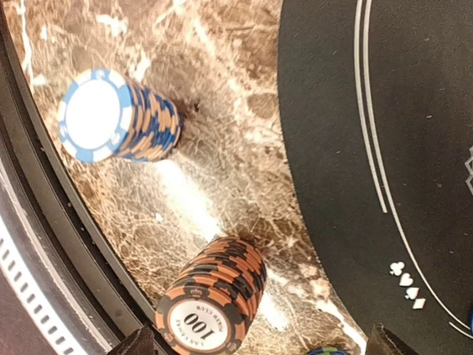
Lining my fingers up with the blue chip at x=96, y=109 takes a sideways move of 67 millimetres to the left.
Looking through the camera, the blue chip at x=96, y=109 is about 99 millimetres away.
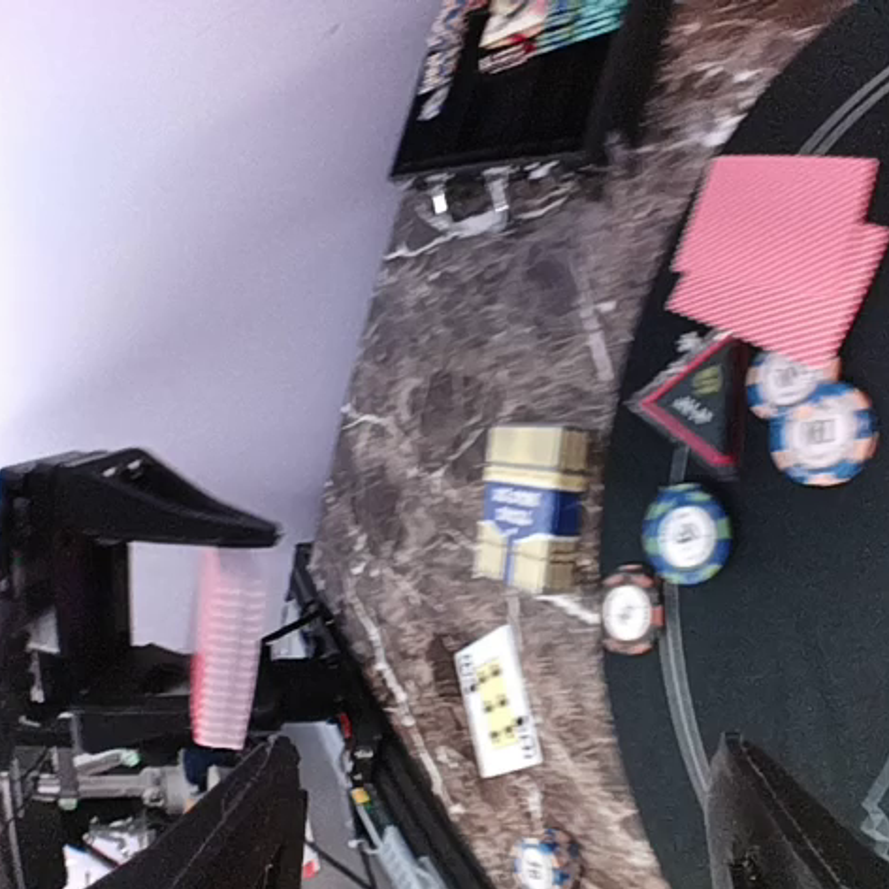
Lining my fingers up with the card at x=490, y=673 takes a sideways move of 10 millimetres to the left.
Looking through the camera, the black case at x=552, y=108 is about 367 millimetres away.
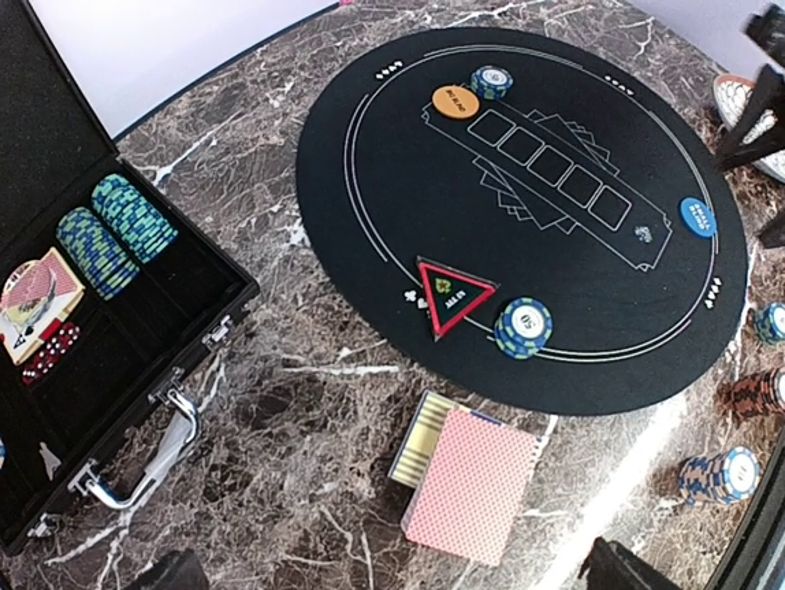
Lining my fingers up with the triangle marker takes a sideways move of 52 millimetres to the right.
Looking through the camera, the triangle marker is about 364 millimetres away.
